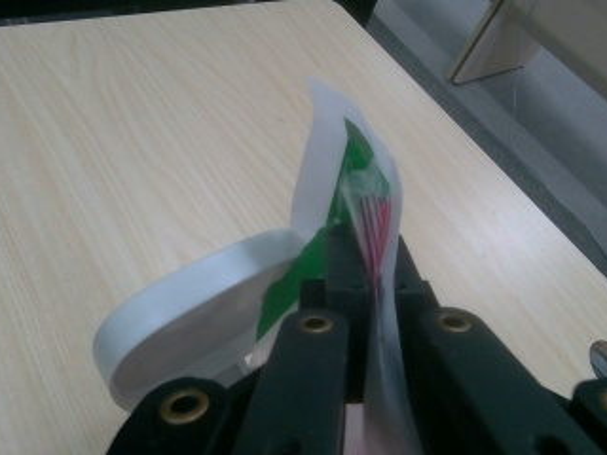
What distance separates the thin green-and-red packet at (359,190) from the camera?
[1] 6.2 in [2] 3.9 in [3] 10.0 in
2
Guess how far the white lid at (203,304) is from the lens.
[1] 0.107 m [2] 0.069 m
1
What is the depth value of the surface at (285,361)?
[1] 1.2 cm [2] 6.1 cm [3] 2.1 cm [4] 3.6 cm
2
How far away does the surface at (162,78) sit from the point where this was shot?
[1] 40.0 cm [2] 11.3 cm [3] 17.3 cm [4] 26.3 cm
1
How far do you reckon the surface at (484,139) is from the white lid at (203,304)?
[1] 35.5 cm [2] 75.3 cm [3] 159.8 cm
3
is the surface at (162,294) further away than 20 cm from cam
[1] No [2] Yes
1
